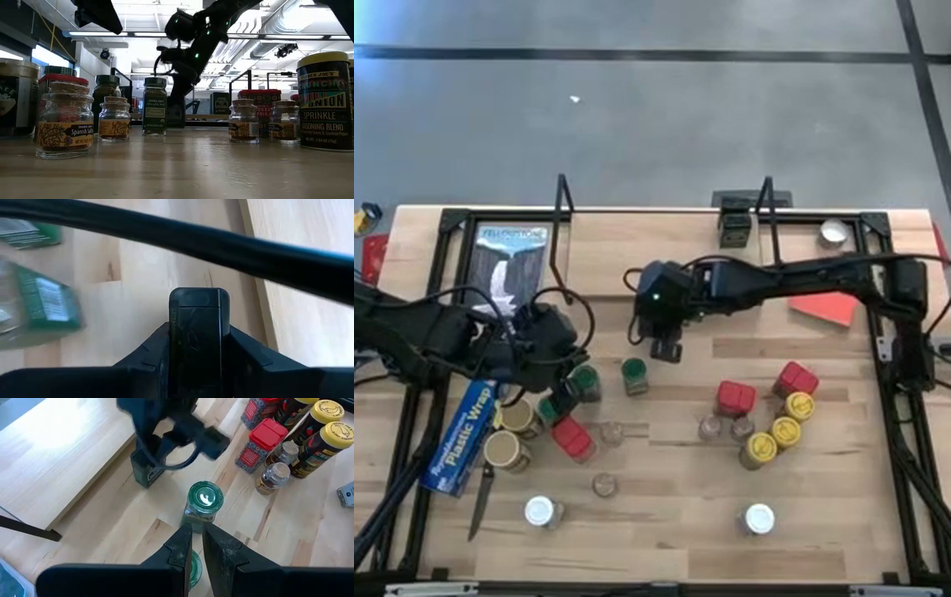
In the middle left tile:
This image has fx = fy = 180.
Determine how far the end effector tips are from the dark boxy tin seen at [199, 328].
1.0 in.

